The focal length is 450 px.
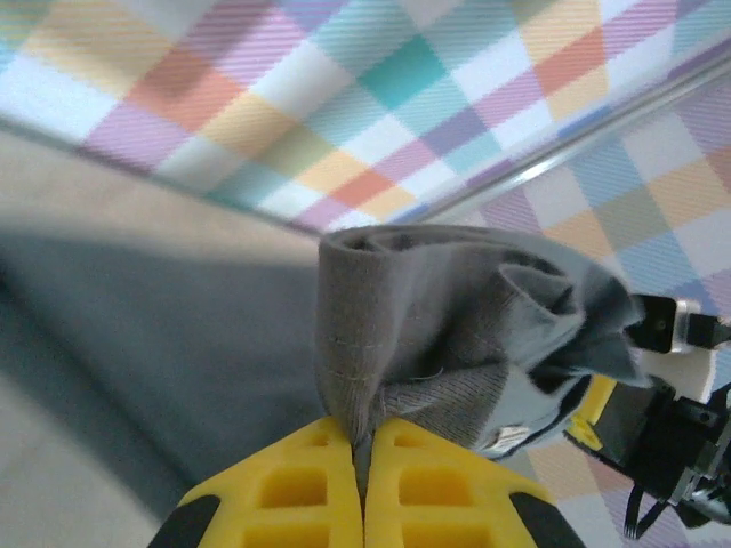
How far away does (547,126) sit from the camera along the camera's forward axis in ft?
2.423

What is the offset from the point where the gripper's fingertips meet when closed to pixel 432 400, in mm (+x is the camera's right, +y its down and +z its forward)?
(15, -9, 2)

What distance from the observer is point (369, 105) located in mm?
561

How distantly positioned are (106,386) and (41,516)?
105 millimetres

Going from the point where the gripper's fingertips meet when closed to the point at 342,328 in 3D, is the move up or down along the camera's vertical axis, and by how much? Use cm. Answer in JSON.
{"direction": "up", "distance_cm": 2.6}

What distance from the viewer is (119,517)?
0.354m

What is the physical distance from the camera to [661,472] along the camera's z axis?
27.4 centimetres

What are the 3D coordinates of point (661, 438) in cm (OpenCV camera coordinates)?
(19.4, 10.5, 28.4)

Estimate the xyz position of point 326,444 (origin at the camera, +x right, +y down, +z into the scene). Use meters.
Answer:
(-0.006, 0.030, 0.079)

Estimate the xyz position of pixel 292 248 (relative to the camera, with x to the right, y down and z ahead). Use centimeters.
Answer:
(-10.7, -4.4, 73.0)

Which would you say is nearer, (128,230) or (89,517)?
(89,517)

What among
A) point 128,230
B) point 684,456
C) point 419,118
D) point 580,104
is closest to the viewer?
point 684,456

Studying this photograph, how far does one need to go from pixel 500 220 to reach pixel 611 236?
0.191m

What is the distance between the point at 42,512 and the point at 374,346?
36.1 centimetres

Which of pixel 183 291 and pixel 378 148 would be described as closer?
pixel 183 291

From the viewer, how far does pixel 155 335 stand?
0.451 meters

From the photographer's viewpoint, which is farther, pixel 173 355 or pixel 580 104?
pixel 580 104

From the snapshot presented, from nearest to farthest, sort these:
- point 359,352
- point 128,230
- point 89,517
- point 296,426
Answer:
point 359,352, point 89,517, point 128,230, point 296,426

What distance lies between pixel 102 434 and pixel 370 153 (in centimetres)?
48.6

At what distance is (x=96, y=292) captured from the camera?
41.7cm

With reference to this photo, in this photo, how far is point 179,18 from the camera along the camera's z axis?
0.385 m

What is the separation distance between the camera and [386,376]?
93 millimetres

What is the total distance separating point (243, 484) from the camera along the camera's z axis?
66 mm

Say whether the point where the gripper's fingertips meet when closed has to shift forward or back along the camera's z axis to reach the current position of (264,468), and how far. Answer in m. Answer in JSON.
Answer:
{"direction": "back", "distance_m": 0.022}

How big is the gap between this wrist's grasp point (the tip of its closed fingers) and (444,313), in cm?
3.3

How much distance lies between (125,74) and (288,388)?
395mm

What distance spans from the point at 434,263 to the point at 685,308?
0.302m
